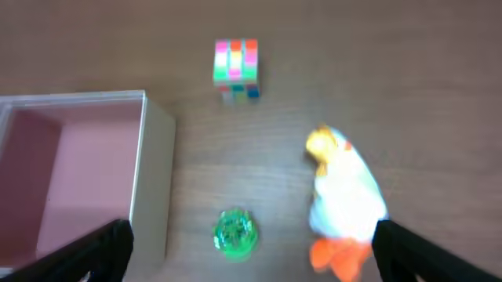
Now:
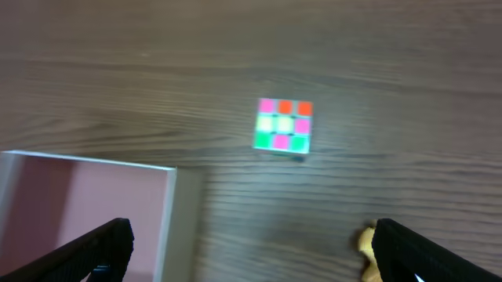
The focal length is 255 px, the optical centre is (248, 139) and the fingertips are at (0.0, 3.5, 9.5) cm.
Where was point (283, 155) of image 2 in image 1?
[240, 88]
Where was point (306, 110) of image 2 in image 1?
[252, 44]
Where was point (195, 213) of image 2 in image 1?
[171, 151]
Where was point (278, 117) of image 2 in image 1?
[230, 52]
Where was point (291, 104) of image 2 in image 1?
[240, 41]
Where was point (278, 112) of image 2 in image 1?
[230, 49]
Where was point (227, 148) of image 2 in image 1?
[196, 99]
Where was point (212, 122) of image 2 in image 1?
[181, 78]
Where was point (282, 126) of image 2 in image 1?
[235, 60]
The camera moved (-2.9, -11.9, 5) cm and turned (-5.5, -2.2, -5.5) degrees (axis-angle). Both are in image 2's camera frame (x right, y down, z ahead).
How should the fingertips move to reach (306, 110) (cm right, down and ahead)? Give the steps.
In image 1: (252, 44)
Lens distortion: small
With the camera's turn undone = (252, 44) rotated by (5.5, 2.2, 5.5) degrees = (273, 16)
Disparity in y = 16 − 110 = -94 px
Pixels from centre = 16 − 139 = -123 px
Depth = (focal length × move down − pixels from centre × move ahead) ÷ disparity = (255 × (-11.9) − (-123) × 5) ÷ (-94) = (-3034.5 − (-615)) ÷ (-94) = -2419.5 ÷ (-94) = 25.7 cm
Right of the camera = (x − centre x) × depth ÷ focal length = (306 − 248) × 25.7 ÷ 255 = 5.8 cm
Down from the camera = (y − centre y) × depth ÷ focal length = (110 − 139) × 25.7 ÷ 255 = -2.9 cm
Offset = (right, down, depth) − fingertips = (5.8, -2.9, 25.7) − (0.0, 3.5, 9.5) = (5.8, -6.4, 16.2) cm
Between the fingers? no
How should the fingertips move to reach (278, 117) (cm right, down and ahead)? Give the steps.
In image 1: (230, 52)
Lens distortion: small
With the camera's turn undone = (230, 52) rotated by (5.5, 2.2, 5.5) degrees = (249, 23)
Disparity in y = 23 − 117 = -94 px
Pixels from centre = 23 − 139 = -116 px
Depth = (focal length × move down − pixels from centre × move ahead) ÷ disparity = (255 × (-11.9) − (-116) × 5) ÷ (-94) = (-3034.5 − (-580)) ÷ (-94) = -2454.5 ÷ (-94) = 26.1 cm
Right of the camera = (x − centre x) × depth ÷ focal length = (278 − 248) × 26.1 ÷ 255 = 3.1 cm
Down from the camera = (y − centre y) × depth ÷ focal length = (117 − 139) × 26.1 ÷ 255 = -2.3 cm
Offset = (right, down, depth) − fingertips = (3.1, -2.3, 26.1) − (0.0, 3.5, 9.5) = (3.1, -5.8, 16.6) cm
Between the fingers? no
